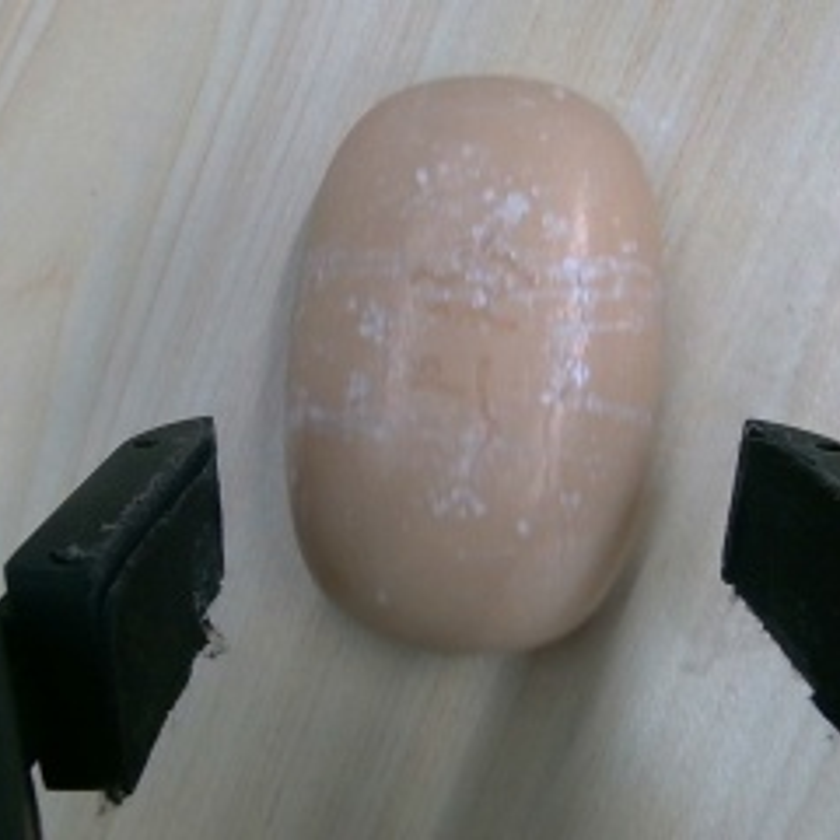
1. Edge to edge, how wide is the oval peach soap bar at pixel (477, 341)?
5.6 cm
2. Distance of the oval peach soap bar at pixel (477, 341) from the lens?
11.1 cm
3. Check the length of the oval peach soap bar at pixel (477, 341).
8.9 cm
